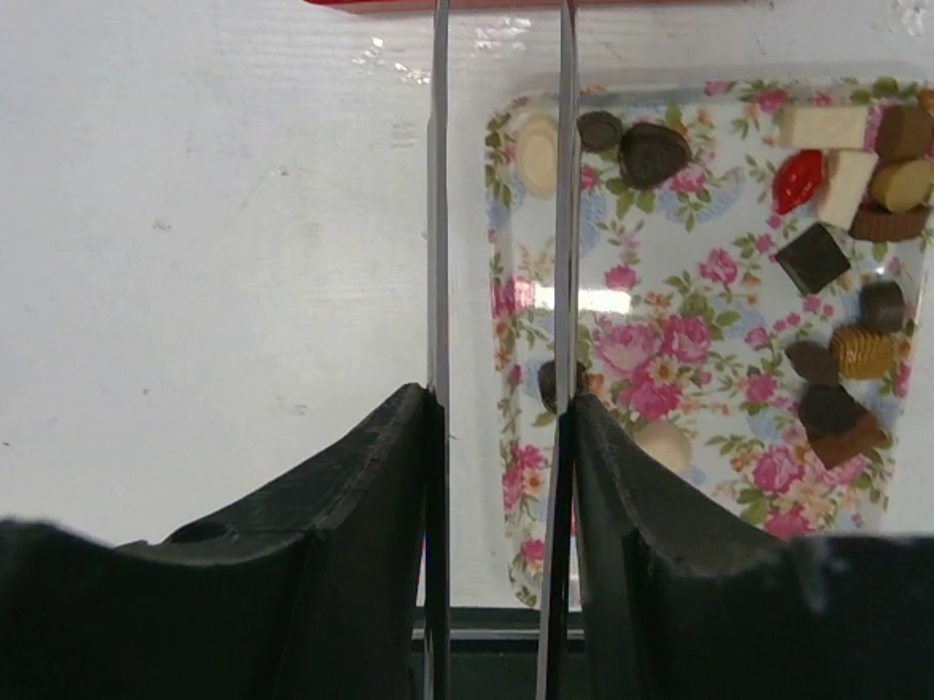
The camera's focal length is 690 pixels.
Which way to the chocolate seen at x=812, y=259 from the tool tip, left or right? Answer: right
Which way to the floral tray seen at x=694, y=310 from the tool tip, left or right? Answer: right
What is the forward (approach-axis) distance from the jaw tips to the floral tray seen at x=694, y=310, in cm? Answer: 15.2
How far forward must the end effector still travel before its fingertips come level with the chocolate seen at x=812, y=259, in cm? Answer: 15.4
